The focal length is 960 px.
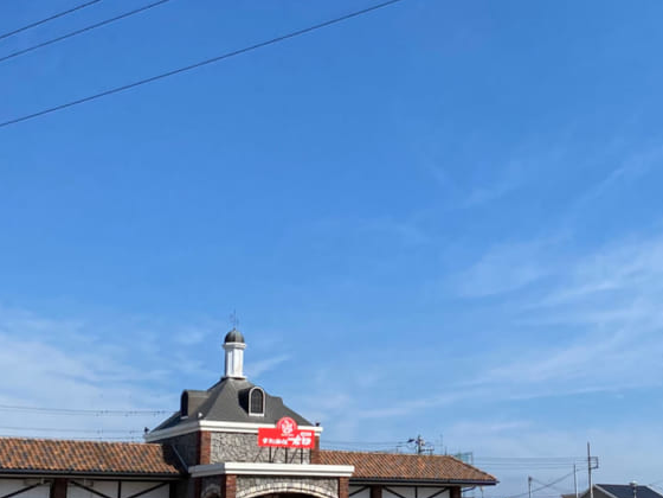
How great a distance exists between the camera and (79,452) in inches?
1396

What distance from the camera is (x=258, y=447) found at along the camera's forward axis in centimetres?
3727

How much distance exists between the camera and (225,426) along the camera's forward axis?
121ft

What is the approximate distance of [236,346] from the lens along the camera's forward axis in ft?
134

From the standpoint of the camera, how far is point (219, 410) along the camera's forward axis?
37.7 m

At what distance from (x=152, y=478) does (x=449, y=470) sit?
14476 mm

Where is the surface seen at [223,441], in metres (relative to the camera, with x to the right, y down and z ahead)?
(-4.14, 7.37, 36.78)

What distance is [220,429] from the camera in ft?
120

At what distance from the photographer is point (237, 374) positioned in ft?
133

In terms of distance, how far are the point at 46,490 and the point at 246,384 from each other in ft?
30.3

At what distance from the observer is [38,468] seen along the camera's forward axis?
1318 inches

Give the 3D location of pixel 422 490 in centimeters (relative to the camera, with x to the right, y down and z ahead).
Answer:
(409, 1088, 4312)

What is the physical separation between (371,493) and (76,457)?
13.0 metres

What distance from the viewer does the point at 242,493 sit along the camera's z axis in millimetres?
34757

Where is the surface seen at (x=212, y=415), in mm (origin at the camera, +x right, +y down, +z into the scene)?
(-4599, 6449, 37228)

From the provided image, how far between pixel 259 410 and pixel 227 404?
1.34 m

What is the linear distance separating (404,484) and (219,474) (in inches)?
412
